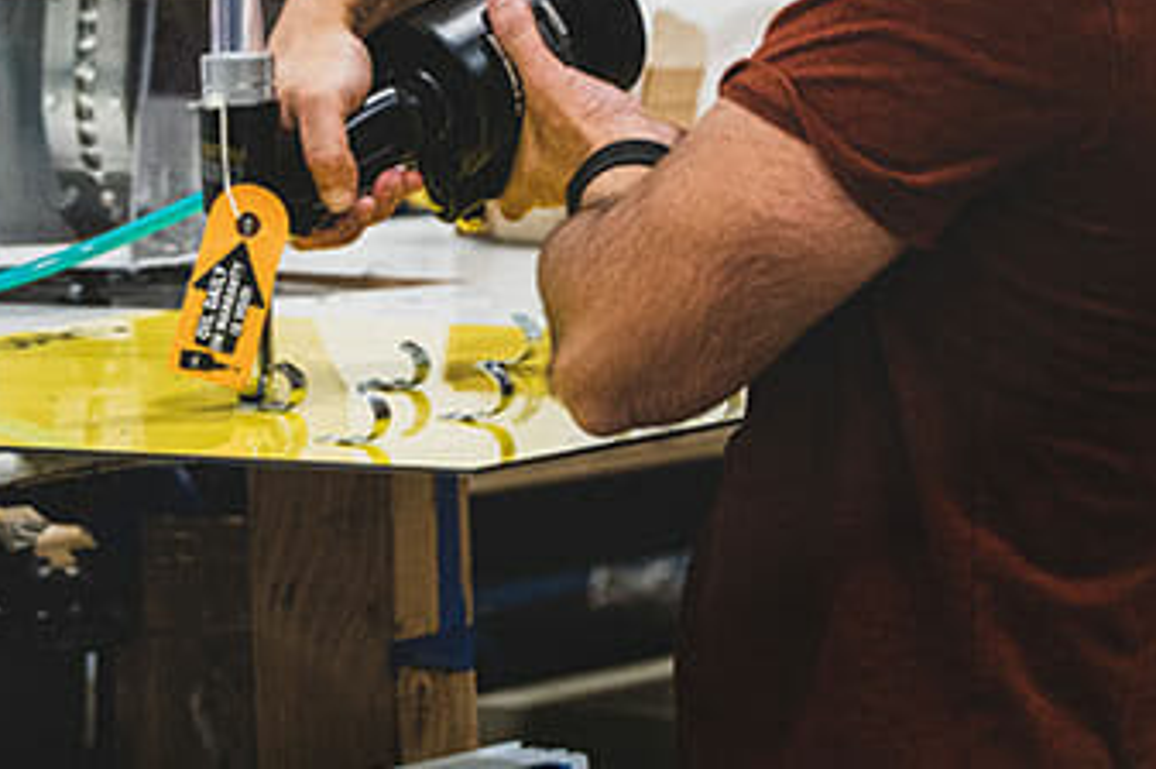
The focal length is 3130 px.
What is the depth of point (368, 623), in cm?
235.8
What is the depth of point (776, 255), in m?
1.587
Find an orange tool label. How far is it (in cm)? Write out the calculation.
Pixel: (231, 286)
Edge pixels: (207, 379), (258, 187)
Span in pixels = √((258 − 207)² + (379 − 187)²) = 199 px
True span ≈ 12.8 cm
Depth = focal length × true span / span in pixels = 3130 × 12.8 / 199 = 201.3 cm
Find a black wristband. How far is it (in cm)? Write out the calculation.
Pixel: (608, 163)
Edge pixels: (567, 190), (656, 142)
Span in pixels = √((656 − 567)² + (190 − 142)²) = 101 px
True span ≈ 5.6 cm
Depth = focal length × true span / span in pixels = 3130 × 5.6 / 101 = 173.5 cm
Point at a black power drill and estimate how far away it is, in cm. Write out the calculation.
Pixel: (416, 77)
Edge pixels: (204, 128), (639, 18)
Span in pixels = √((639 − 204)² + (128 − 18)²) = 449 px
True span ≈ 28.8 cm
Depth = focal length × true span / span in pixels = 3130 × 28.8 / 449 = 200.8 cm
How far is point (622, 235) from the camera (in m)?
1.643
